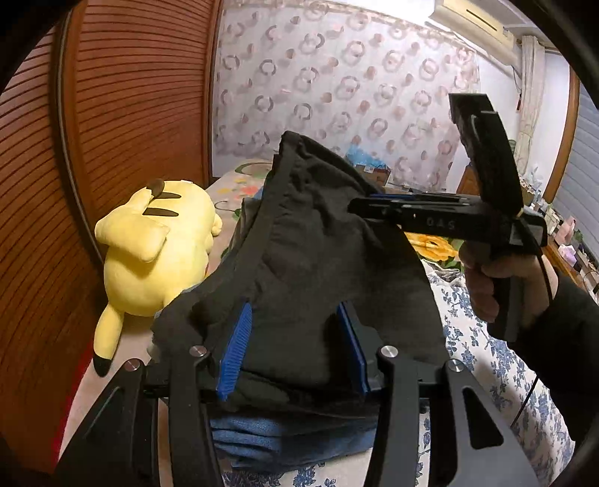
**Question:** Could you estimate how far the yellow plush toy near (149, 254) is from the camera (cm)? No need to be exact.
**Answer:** approx. 33 centimetres

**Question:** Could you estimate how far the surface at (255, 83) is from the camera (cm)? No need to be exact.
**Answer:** approx. 149 centimetres

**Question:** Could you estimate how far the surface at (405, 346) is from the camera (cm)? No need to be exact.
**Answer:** approx. 9 centimetres

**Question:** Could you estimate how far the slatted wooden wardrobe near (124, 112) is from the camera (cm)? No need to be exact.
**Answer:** approx. 39 centimetres

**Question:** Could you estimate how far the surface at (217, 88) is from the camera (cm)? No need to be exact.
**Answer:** approx. 153 centimetres

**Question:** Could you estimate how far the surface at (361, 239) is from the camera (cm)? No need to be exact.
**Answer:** approx. 16 centimetres

